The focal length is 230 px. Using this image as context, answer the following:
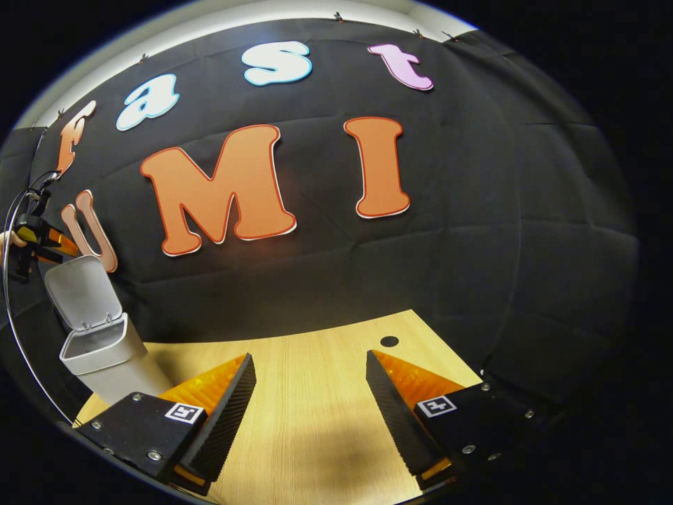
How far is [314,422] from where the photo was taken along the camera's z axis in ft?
1.04

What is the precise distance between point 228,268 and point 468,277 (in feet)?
2.56

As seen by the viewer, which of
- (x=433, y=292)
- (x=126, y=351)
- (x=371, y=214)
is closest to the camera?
(x=126, y=351)

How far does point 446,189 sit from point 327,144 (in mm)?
389

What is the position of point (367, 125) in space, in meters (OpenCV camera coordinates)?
(0.094, -0.371, 0.495)

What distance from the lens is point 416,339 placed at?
57.5 cm

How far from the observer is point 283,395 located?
395mm

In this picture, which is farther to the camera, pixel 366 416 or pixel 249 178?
pixel 249 178

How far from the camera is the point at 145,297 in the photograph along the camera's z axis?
474mm

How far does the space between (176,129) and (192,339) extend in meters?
0.71

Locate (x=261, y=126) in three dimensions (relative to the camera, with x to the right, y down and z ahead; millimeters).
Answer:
(-160, -337, 426)

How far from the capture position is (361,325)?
2.232 ft

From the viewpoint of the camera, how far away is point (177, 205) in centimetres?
42.3

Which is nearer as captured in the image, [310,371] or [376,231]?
[310,371]

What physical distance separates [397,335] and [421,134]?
2.196ft

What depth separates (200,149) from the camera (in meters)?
0.40

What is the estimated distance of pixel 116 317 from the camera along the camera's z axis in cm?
30.4

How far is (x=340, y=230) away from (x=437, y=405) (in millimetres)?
515

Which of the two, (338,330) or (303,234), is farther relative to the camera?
(338,330)

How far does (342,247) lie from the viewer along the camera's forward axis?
22.74 inches

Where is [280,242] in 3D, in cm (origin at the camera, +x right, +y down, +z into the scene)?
(-13.5, -2.8, 52.7)

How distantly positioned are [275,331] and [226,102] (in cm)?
73.2

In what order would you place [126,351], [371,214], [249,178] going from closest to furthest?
[126,351]
[249,178]
[371,214]
